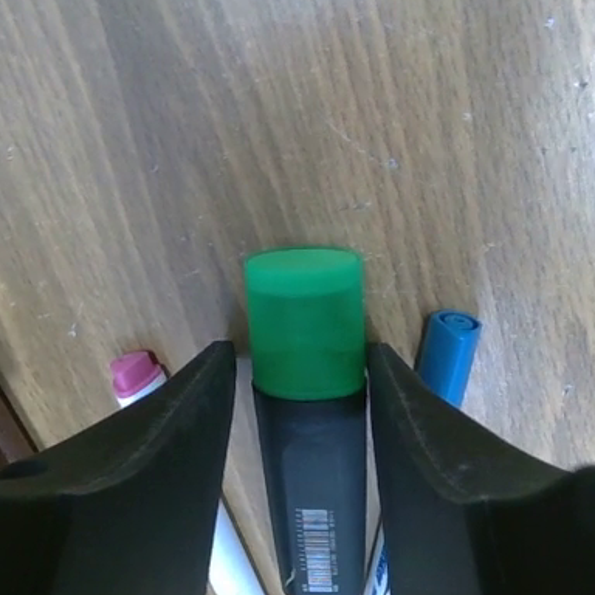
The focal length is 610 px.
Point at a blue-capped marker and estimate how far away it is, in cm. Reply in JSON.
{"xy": [450, 350], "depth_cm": 14.1}
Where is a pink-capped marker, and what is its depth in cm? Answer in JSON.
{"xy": [137, 372], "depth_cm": 15.0}
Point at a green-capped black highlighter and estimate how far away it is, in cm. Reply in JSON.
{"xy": [306, 326], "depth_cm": 13.2}
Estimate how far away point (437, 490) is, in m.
0.063
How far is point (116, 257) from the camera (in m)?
0.148
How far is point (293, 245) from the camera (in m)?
0.143
